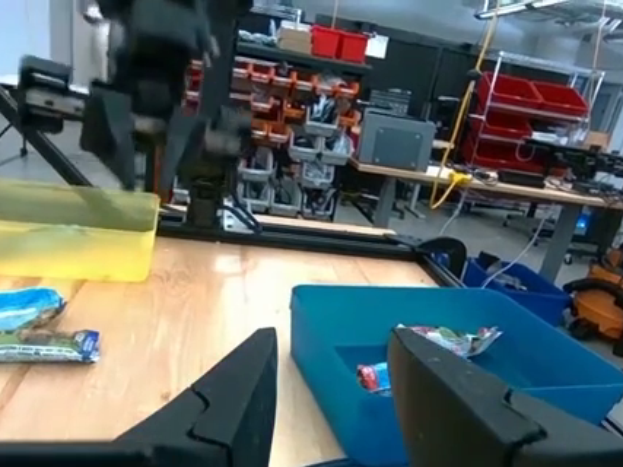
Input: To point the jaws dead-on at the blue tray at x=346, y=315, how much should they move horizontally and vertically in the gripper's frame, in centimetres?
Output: You'd move 4.8 cm right and 17.2 cm down.
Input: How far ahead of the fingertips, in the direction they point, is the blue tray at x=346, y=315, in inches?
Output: The blue tray at x=346, y=315: 14.0 in.
